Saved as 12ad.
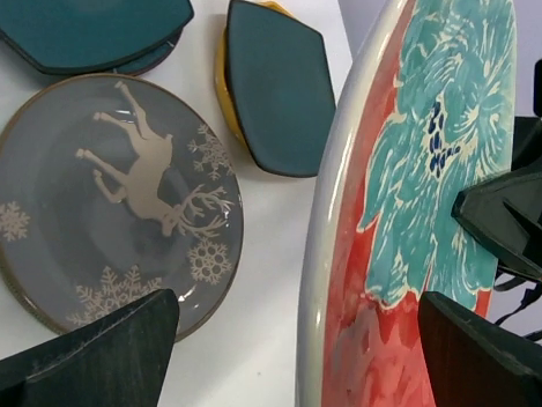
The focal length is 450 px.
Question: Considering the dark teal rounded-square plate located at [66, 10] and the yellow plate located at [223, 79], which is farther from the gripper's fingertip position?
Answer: the yellow plate

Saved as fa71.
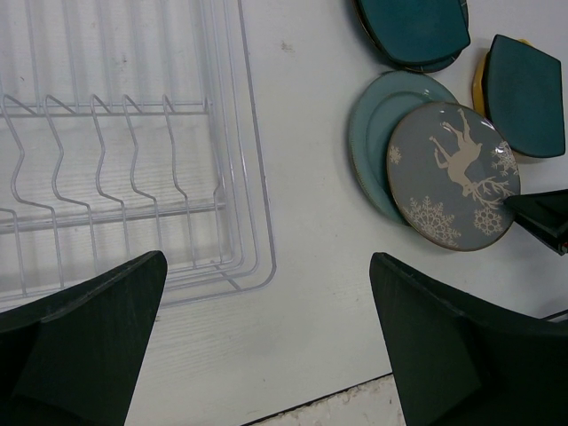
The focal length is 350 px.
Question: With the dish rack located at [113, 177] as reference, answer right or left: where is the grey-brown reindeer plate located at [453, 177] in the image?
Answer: right

